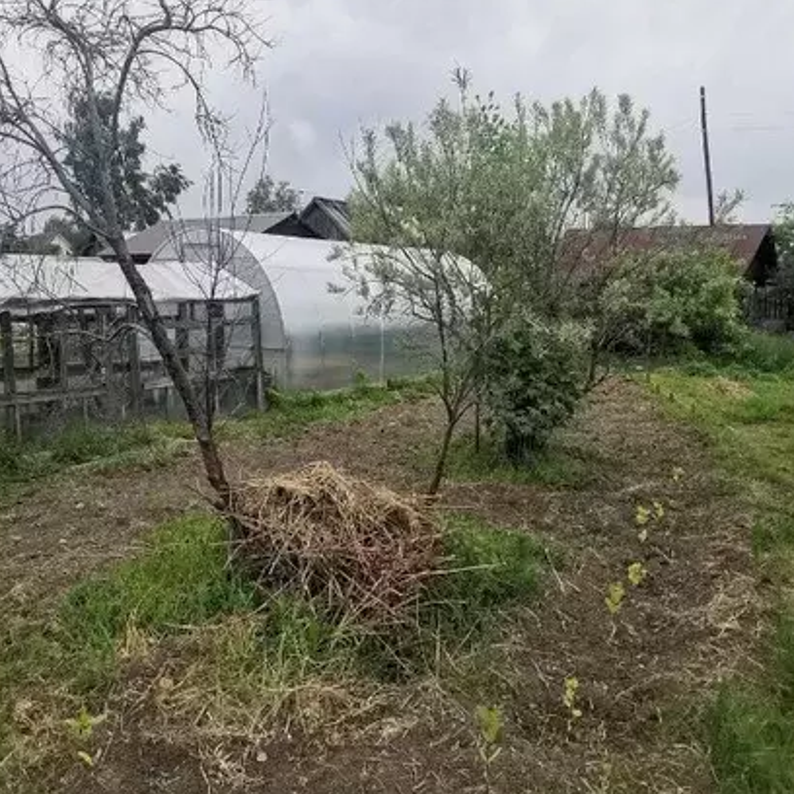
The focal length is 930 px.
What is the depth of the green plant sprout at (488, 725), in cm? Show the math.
Endpoints: (489, 705), (491, 749)
Real span ≈ 17.1 cm
Apparent span = √((491 - 489)² + (749 - 705)²) = 44 px
Distance = focal length × real span / apparent span = 930 × 17.1 / 44 = 361.4 cm
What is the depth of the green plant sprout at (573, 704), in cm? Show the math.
Endpoints: (568, 676), (573, 732)
Real span ≈ 22.8 cm
Apparent span = √((573 - 568)² + (732 - 676)²) = 56 px
Distance = focal length × real span / apparent span = 930 × 22.8 / 56 = 378.6 cm
